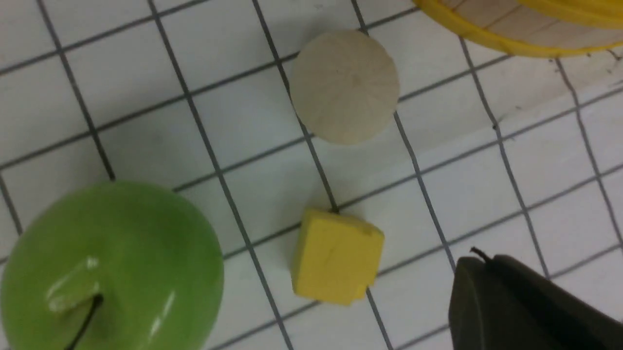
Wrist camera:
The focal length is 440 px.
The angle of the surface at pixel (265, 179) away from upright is 90 deg.
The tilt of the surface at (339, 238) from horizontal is 3 deg.
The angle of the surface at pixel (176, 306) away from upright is 60 deg.
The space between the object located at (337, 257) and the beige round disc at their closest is 3.3 centimetres.
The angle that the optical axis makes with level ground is 83 deg.
